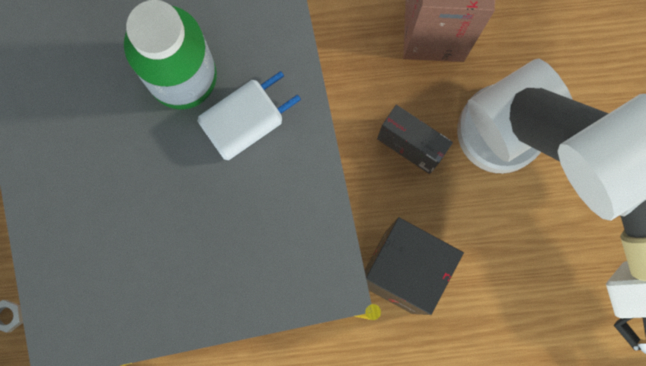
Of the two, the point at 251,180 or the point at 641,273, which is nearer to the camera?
the point at 251,180

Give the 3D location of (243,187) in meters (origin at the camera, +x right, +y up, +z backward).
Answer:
(-0.052, -0.003, -0.632)

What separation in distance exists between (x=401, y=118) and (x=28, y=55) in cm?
50.2

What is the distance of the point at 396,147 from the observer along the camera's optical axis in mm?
1119

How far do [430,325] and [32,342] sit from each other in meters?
0.59

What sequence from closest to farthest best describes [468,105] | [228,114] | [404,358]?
[228,114] < [468,105] < [404,358]

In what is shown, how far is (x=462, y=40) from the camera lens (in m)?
1.07

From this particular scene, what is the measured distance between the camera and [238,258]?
0.63 meters

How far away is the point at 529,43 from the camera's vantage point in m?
1.16

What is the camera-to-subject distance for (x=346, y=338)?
43.98 inches

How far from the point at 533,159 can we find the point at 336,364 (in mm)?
326

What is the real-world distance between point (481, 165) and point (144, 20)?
0.66 m

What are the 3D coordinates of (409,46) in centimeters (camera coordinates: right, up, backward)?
(9.8, 15.5, -110.4)

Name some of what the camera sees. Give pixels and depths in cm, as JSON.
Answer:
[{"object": "bottle", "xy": [170, 54], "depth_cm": 54.0}, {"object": "box", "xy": [411, 268], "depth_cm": 93.5}]

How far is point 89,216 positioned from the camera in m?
0.63

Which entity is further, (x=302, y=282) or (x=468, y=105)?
(x=468, y=105)

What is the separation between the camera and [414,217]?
1136 mm

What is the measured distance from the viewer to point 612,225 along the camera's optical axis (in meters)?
1.14
